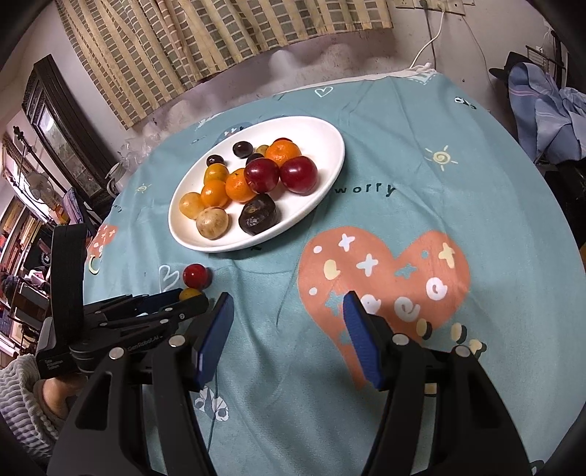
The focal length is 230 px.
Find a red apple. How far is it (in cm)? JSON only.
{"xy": [297, 172], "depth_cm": 22.7}
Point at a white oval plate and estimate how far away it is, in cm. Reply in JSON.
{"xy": [318, 139], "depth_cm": 28.4}
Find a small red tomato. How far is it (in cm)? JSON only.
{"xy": [196, 275], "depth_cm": 22.0}
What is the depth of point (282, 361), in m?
0.162
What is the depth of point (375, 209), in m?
0.209
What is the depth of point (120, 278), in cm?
30.3
